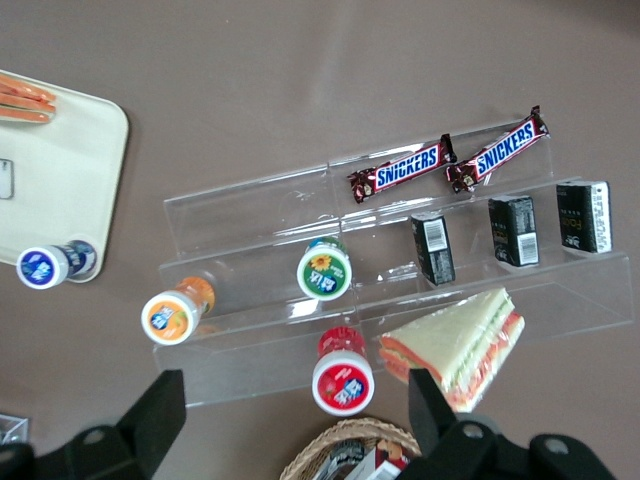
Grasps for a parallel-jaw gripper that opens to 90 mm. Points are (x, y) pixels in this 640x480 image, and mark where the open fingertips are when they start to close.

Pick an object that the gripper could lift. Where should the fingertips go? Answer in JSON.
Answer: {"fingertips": [[407, 251], [452, 241]]}

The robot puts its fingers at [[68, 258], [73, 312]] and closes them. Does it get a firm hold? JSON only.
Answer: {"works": false, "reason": "finger_hits_object"}

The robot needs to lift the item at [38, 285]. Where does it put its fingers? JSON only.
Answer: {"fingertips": [[44, 237], [64, 290]]}

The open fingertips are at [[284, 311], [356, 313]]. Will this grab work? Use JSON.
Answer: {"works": false, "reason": "misses"}

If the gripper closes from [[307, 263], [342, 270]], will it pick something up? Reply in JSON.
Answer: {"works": false, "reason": "too_narrow"}

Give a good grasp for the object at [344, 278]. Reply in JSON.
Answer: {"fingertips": [[290, 262], [358, 271]]}

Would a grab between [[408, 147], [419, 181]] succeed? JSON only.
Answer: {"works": true}

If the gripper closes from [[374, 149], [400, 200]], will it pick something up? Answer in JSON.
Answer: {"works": false, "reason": "blocked"}

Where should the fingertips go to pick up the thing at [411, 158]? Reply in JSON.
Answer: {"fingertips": [[400, 151], [409, 184]]}

